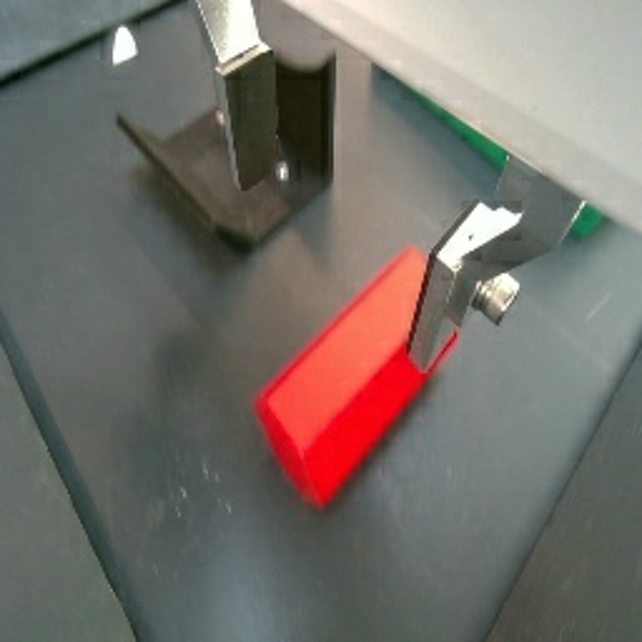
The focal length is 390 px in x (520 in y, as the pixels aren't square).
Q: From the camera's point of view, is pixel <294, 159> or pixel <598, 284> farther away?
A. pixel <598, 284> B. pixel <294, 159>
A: B.
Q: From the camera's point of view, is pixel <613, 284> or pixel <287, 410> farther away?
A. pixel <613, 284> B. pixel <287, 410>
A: A.
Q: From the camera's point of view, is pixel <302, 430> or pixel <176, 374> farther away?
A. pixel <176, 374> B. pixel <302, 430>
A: A.
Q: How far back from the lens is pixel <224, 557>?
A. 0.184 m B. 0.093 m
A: A.
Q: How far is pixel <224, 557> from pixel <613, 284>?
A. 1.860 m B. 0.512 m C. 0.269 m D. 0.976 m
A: C.
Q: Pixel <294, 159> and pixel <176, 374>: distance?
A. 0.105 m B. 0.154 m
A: B.
